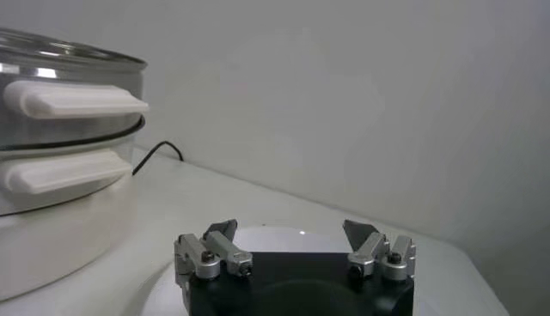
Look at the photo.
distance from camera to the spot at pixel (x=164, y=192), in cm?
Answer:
51.0
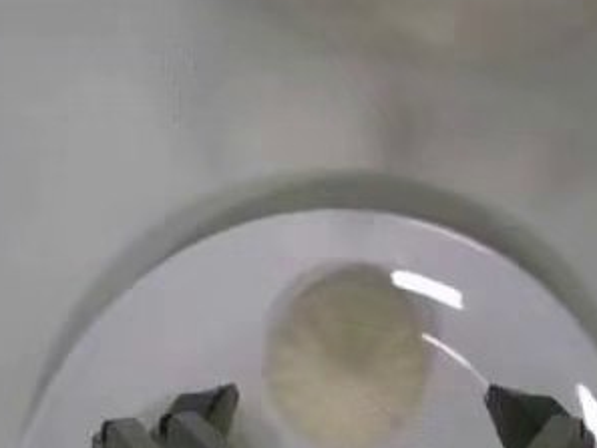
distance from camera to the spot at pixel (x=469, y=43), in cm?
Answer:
37.9
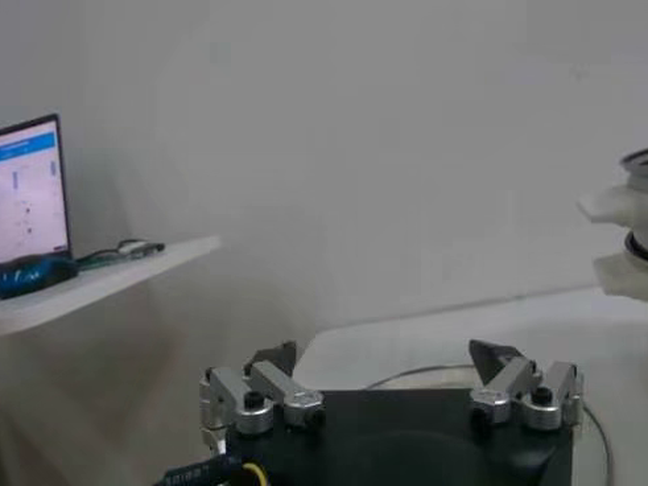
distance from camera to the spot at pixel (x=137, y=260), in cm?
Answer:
58.2
